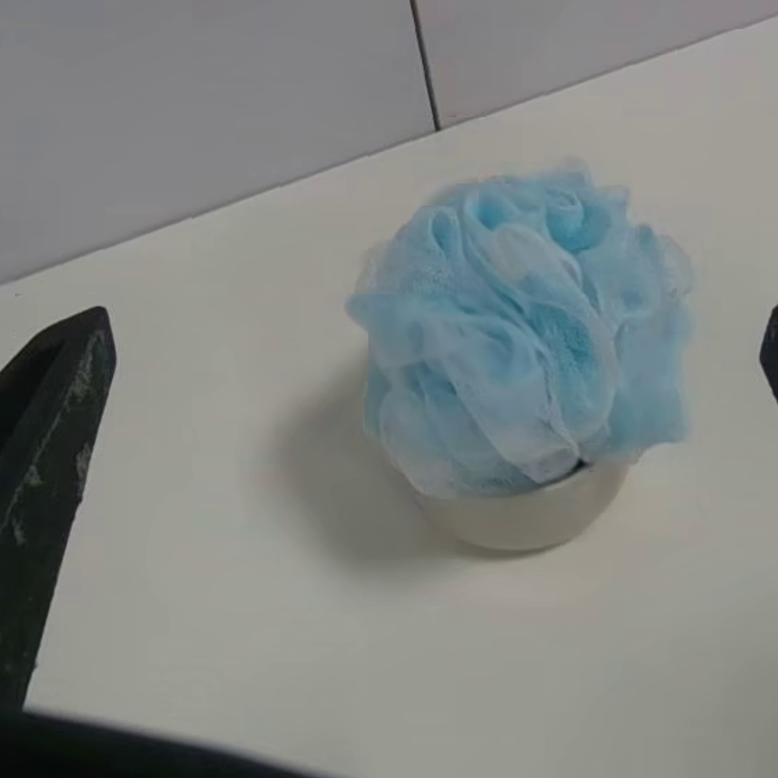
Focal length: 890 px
The width of the pouf is twelve centimetres.
The scene depth at the pouf is thirty-one centimetres.
